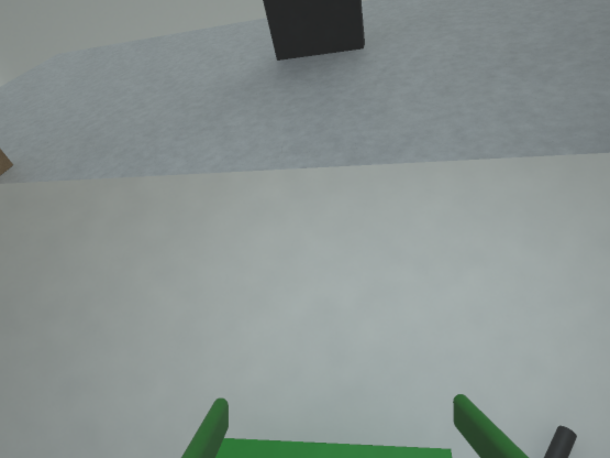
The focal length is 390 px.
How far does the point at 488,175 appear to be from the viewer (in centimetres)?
61.0

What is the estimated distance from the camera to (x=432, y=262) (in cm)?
50.3

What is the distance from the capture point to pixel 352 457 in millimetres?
285

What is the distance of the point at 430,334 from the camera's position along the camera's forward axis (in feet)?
1.404

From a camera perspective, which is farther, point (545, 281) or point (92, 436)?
point (545, 281)

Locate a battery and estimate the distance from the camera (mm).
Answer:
[558,453], 311 mm

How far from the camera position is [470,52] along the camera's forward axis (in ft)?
8.395

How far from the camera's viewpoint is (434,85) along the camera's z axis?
2310 mm

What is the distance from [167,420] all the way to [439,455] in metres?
0.282

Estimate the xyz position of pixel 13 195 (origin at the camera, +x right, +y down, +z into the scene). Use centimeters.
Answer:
(-66.2, -7.6, 88.8)

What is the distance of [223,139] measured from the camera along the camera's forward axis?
7.653 ft

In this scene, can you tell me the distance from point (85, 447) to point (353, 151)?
1.723 metres

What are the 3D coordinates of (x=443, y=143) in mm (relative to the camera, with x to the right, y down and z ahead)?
(647, -396, 1840)

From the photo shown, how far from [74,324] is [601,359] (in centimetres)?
63.4

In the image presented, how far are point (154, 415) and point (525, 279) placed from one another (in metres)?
0.448

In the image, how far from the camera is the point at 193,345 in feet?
1.570
